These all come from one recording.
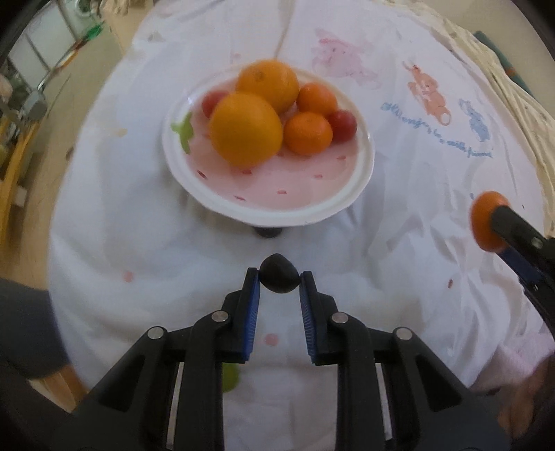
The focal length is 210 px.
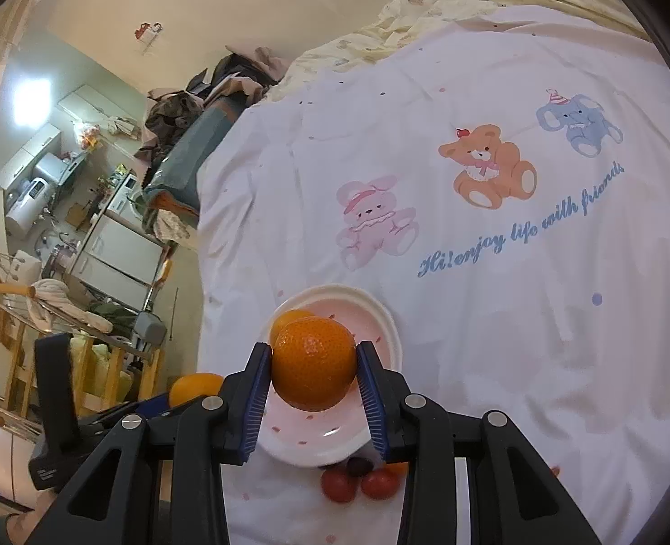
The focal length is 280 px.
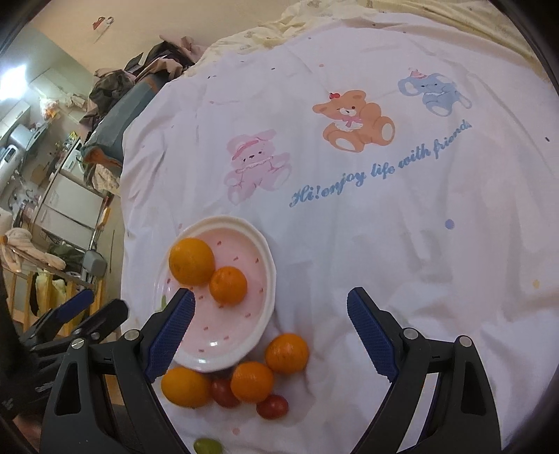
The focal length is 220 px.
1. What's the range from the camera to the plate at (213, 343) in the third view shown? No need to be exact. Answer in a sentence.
From where the picture was taken, the plate at (213, 343) in the third view shown is about 229 millimeters away.
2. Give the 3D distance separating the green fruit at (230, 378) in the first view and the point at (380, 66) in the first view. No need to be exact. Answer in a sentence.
The vector from the green fruit at (230, 378) in the first view to the point at (380, 66) in the first view has a length of 429 millimeters.
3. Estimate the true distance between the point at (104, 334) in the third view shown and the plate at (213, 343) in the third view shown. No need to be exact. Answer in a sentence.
The 3D distance between the point at (104, 334) in the third view shown and the plate at (213, 343) in the third view shown comes to 149 millimeters.
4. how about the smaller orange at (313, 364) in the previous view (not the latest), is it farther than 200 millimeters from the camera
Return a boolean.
false
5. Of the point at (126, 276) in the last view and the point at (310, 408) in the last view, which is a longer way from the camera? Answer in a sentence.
Of the point at (126, 276) in the last view and the point at (310, 408) in the last view, the one with the larger depth is the point at (126, 276) in the last view.
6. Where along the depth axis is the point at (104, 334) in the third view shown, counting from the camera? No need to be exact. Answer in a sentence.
Measured from the camera, the point at (104, 334) in the third view shown is 102 millimeters away.
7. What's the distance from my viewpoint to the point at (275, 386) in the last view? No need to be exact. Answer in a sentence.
The picture puts the point at (275, 386) in the last view at a depth of 180 millimeters.
